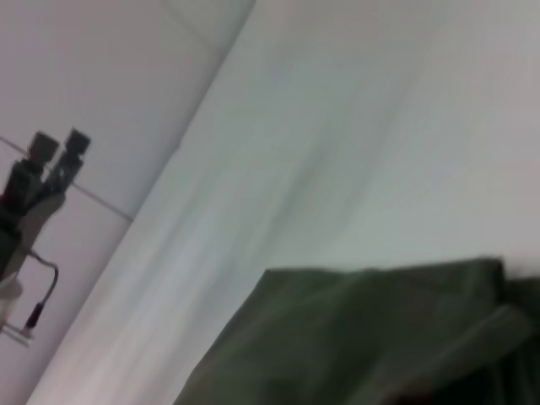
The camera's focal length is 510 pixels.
distance from camera to point (165, 201) - 83.5 cm
point (273, 250) distance from lens - 47.6 cm
the pale bench @ (337, 126) camera range - 51.3 cm
sensor-to-point (216, 269) distance - 55.3 cm
range to point (191, 295) - 56.5 cm
closest between point (249, 69) and point (190, 88) - point (249, 69)
viewer distance to point (315, 233) - 43.7 cm
distance between point (165, 201) and point (190, 88) - 28.9 cm
